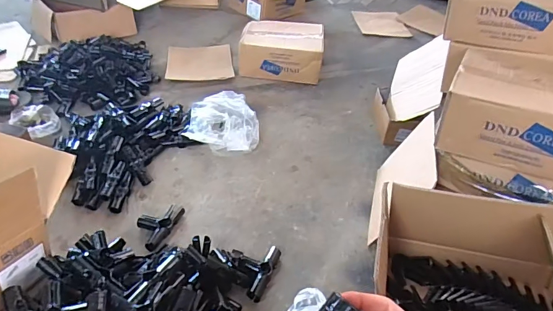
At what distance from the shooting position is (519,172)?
832 millimetres

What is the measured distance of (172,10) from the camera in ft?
6.692

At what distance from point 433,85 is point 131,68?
108.9cm

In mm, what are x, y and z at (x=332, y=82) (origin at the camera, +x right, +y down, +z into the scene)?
(232, -303, 1639)

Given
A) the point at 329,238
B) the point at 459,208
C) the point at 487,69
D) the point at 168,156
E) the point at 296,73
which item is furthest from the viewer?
the point at 296,73

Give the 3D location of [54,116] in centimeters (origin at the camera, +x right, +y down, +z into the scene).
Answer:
(-71.0, -12.4, 125.7)

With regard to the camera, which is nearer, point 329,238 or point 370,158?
point 329,238

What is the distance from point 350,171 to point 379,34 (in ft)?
3.977

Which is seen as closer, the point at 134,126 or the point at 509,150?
the point at 509,150

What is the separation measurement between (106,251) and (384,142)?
0.926 meters

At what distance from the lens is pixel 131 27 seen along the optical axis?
180.7 centimetres

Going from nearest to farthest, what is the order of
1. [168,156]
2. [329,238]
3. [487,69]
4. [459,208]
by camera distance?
[459,208]
[487,69]
[329,238]
[168,156]

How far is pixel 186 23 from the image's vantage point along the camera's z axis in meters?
2.017

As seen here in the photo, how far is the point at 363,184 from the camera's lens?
120.0 cm

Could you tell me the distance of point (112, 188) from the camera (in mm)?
1040

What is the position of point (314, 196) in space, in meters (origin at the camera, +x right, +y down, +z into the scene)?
(0.107, 0.117, 1.131)

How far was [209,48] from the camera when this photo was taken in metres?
1.764

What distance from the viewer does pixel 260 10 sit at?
2.070 metres

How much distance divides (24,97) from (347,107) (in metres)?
1.132

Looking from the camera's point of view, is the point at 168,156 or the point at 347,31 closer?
the point at 168,156

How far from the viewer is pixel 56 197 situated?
819mm

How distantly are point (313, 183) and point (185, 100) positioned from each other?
0.595 meters

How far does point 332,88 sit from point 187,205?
83.2 centimetres
